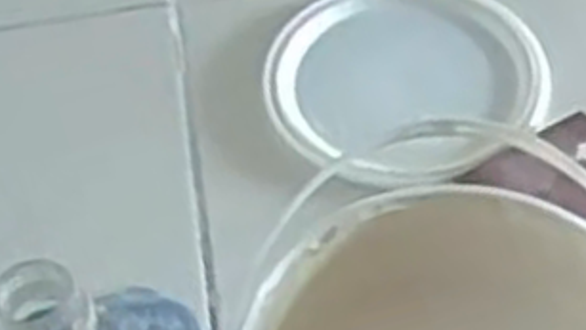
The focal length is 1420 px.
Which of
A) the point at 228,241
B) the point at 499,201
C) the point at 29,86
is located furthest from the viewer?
the point at 29,86

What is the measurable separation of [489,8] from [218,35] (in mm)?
181

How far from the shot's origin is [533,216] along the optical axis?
608mm

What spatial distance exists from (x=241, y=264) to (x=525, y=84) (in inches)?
8.29

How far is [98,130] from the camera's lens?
3.008 ft

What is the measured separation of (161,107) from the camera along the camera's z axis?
0.92 metres

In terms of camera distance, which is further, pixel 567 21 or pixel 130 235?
pixel 567 21

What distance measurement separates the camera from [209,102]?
912mm

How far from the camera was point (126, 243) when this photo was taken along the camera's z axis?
859 millimetres

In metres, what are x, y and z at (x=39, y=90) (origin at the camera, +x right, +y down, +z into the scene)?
(-0.164, -0.048, 0.928)

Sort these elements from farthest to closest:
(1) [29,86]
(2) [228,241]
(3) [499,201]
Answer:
(1) [29,86]
(2) [228,241]
(3) [499,201]

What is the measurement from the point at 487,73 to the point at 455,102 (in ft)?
0.11

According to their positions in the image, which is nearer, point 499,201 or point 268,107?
point 499,201

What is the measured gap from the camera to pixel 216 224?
33.24 inches

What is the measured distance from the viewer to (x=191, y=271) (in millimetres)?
837

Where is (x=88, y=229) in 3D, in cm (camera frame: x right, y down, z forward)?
(-12.3, 3.9, 87.0)

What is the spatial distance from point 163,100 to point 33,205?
0.11 metres

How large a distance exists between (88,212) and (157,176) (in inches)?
1.86

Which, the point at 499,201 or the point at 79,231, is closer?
the point at 499,201

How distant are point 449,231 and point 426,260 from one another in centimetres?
1.9

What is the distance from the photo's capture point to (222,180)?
866mm

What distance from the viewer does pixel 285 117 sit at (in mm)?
877

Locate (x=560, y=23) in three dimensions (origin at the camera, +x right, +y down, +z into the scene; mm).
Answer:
(185, -98, 967)
